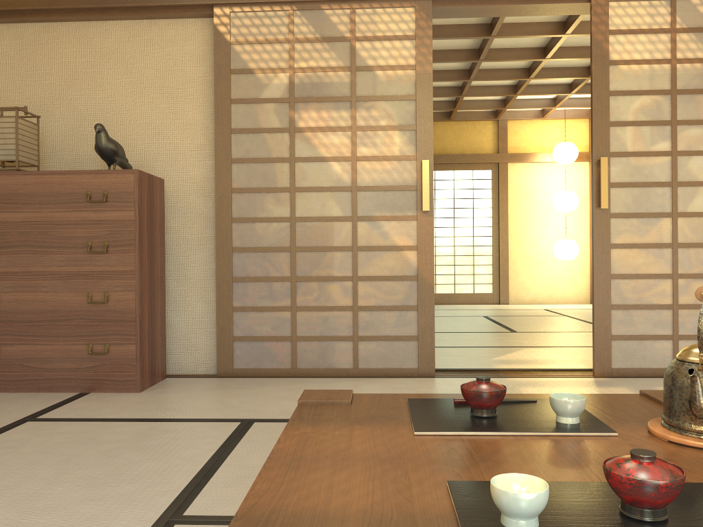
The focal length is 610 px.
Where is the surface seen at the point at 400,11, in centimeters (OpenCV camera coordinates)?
(29, -151, 365)

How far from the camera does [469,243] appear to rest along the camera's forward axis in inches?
379

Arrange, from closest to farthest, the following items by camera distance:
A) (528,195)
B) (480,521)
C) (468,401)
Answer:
(480,521), (468,401), (528,195)

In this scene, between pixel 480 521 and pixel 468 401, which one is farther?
pixel 468 401

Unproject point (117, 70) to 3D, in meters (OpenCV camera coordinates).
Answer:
(-1.47, -1.22, 3.83)

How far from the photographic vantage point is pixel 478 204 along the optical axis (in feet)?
31.5

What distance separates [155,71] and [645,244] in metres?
3.17

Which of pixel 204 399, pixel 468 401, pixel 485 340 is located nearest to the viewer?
pixel 468 401

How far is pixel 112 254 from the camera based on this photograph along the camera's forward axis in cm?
324

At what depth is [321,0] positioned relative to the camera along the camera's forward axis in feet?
12.0

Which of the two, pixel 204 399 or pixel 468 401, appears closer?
pixel 468 401

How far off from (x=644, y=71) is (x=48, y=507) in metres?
3.67

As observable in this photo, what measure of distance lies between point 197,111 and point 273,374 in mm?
1700

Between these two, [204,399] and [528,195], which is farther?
[528,195]

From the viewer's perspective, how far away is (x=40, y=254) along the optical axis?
326cm

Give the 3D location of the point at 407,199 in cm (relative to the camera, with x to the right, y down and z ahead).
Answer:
(34, -39, 365)

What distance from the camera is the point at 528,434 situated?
1204mm

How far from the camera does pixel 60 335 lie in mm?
3255

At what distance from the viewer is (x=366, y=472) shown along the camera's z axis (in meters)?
1.00

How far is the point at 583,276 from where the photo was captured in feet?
31.2

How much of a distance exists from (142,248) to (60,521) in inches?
73.5

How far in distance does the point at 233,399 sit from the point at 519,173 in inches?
297

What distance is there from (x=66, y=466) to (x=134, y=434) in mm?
401
